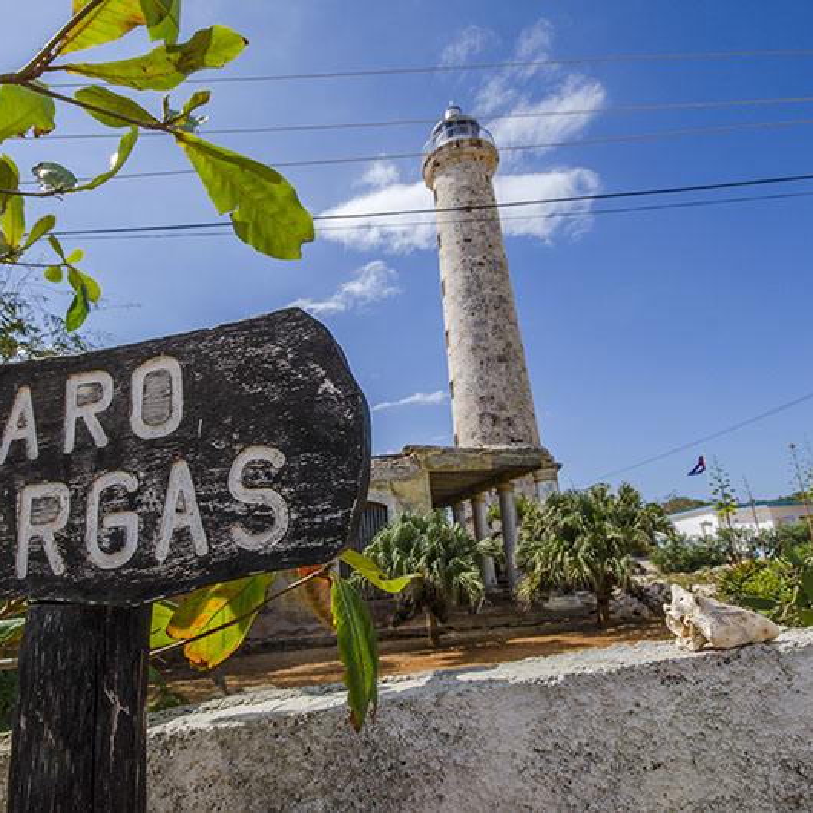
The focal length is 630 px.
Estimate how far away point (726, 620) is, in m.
1.264
